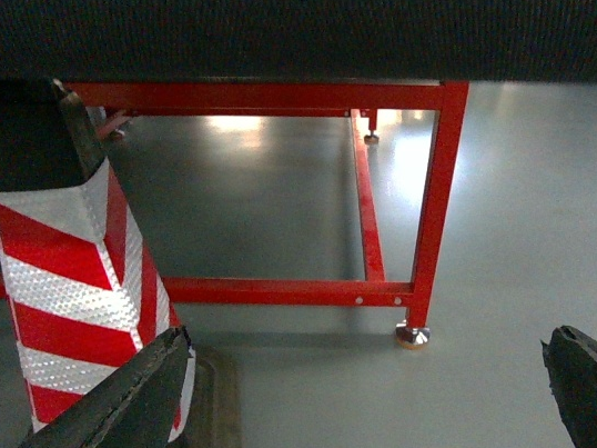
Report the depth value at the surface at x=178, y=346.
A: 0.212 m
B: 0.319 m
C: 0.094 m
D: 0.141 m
C: 0.094 m
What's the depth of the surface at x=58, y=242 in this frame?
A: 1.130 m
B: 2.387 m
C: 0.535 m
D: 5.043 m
C: 0.535 m
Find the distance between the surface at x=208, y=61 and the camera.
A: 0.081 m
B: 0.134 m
B: 0.134 m
